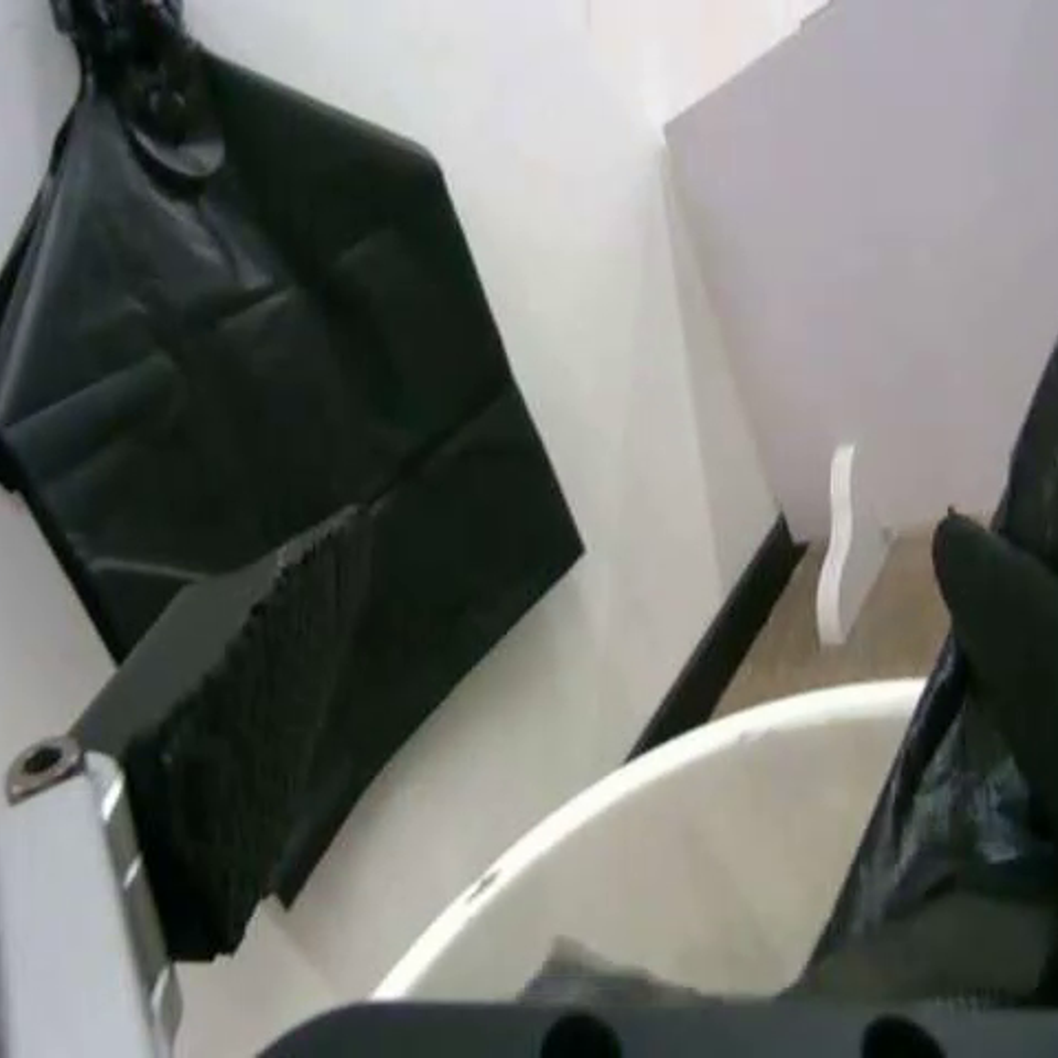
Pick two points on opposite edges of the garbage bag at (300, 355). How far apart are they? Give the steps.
Actual size: about 30.0 cm
Edges: (47, 539), (463, 238)
Size in pixels = sqrt((463 - 47)^2 + (539 - 238)^2) = 513 px
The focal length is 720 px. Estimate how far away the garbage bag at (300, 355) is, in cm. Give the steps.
Depth = focal length * actual size / size in pixels = 720 * 30.0 / 513 = 42.1 cm
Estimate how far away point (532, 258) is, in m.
0.638
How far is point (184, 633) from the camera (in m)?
0.088
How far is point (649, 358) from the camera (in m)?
0.739
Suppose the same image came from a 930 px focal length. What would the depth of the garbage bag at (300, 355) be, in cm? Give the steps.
Depth = focal length * actual size / size in pixels = 930 * 30.0 / 513 = 54.4 cm
